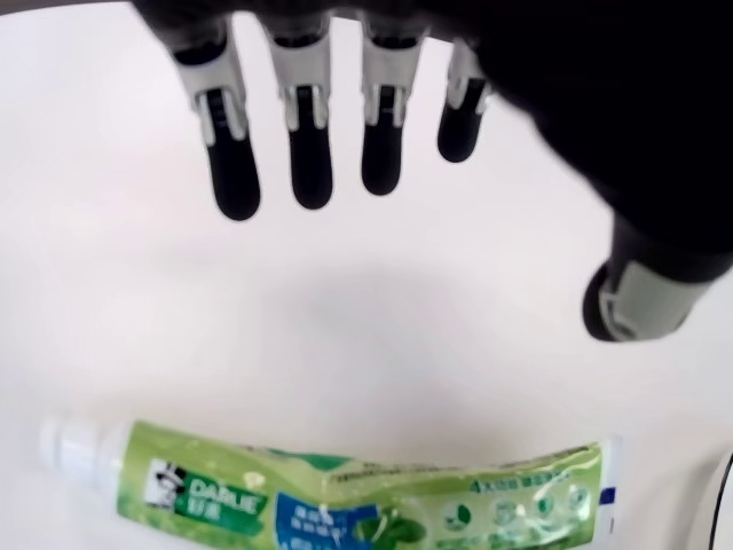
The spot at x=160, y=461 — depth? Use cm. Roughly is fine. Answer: ~9 cm
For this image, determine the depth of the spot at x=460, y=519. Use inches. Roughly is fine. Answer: ~4 in
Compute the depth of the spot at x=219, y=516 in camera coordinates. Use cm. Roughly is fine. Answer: ~9 cm
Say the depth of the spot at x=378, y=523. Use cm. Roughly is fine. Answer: ~10 cm
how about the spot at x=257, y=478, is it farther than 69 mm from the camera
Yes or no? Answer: yes
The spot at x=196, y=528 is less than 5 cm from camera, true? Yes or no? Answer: no
